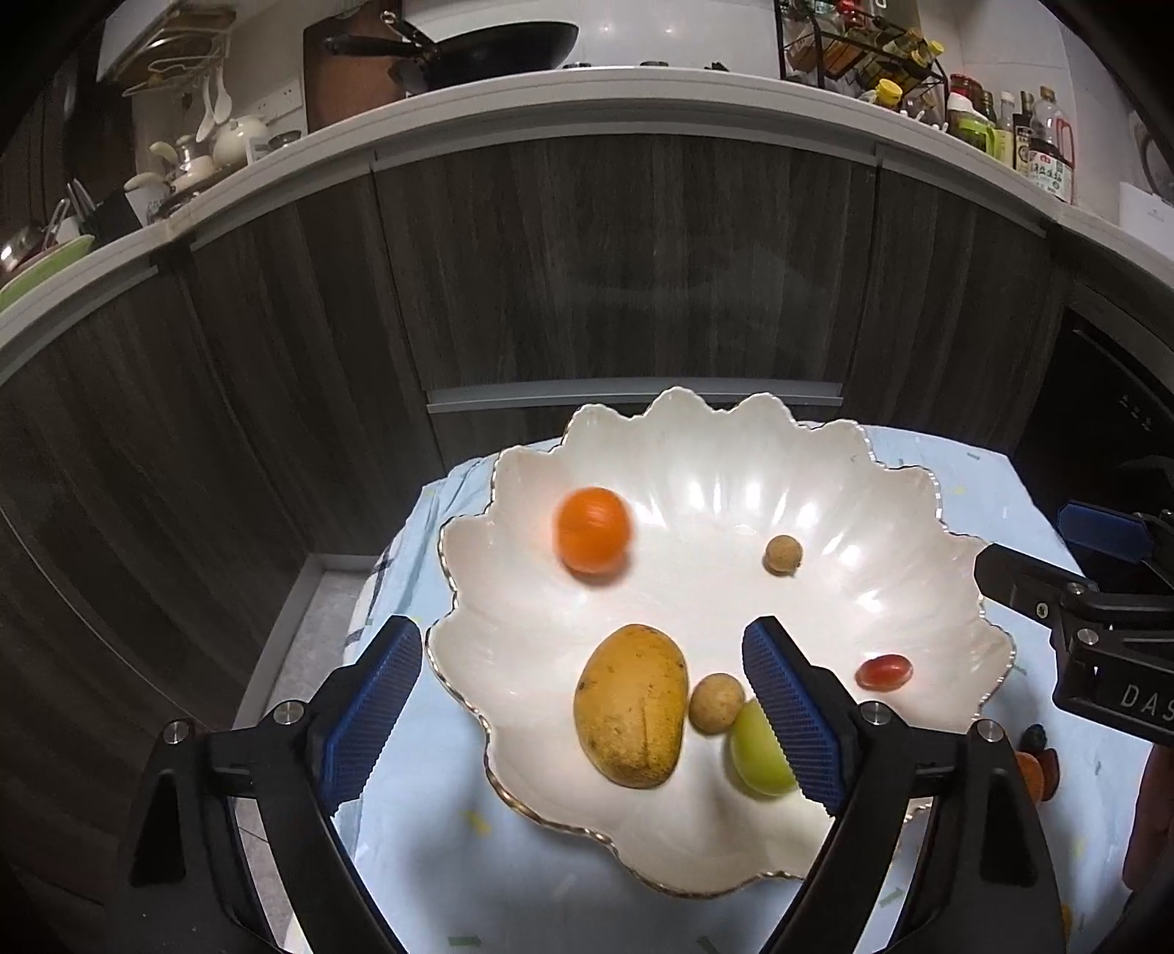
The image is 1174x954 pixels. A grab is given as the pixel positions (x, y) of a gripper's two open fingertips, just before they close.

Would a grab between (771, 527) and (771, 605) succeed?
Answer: Yes

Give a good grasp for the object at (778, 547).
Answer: [[741, 574], [812, 553]]

